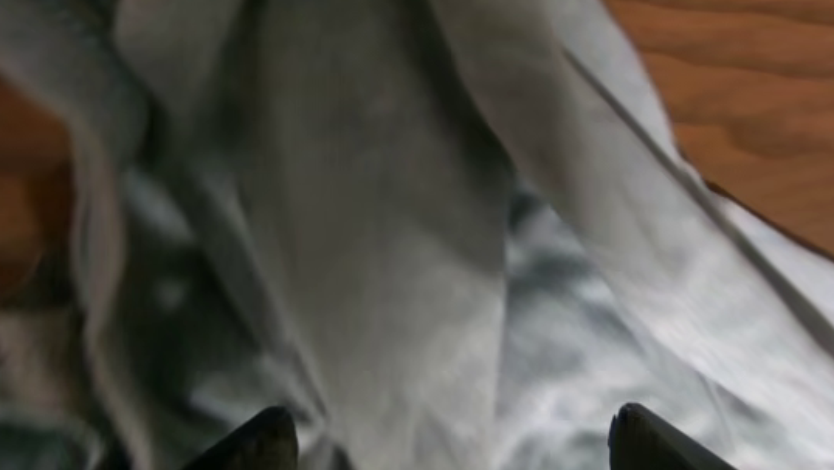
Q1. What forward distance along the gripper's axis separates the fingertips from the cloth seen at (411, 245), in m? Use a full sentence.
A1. The approach-axis offset between the TCP and the cloth seen at (411, 245) is 0.034 meters.

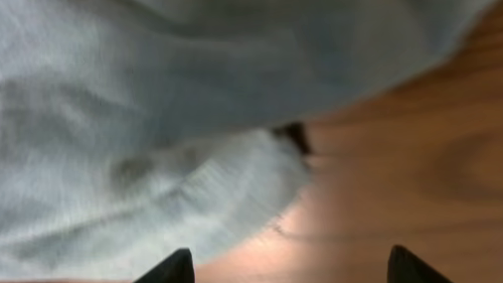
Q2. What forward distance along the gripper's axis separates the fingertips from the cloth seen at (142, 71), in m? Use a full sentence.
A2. The approach-axis offset between the TCP and the cloth seen at (142, 71) is 0.067 meters.

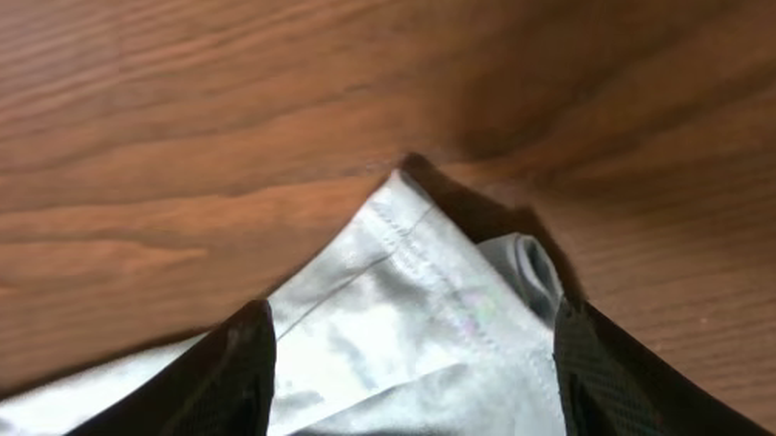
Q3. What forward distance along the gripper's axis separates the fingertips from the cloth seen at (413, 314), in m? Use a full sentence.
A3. The approach-axis offset between the TCP and the cloth seen at (413, 314) is 0.054 meters.

